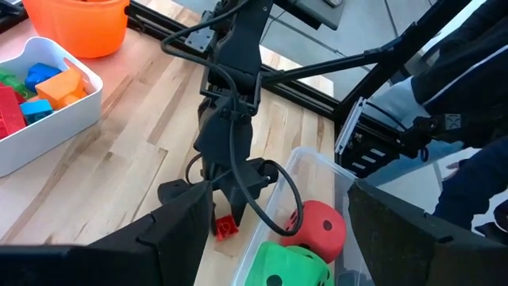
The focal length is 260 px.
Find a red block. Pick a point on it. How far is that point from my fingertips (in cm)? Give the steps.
Where the fingertips would meet: at (280, 190), depth ≈ 11.0 cm
Red block: at (225, 223), depth ≈ 42.2 cm
Ahead = object depth - fingertip depth = 42.2 - 11.0 = 31.2 cm
Right of the fingertips ≈ -6.1 cm
Down from the fingertips ≈ 10.9 cm
Total distance = √(ahead² + right² + down²) = √(31.2² + (-6.1)² + 10.9²) = 33.6 cm
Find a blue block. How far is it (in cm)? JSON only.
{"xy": [36, 110], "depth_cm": 35.2}
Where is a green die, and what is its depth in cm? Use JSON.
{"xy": [282, 268], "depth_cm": 29.2}
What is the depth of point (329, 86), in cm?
79.4
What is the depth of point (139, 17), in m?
0.613
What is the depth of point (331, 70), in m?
0.601
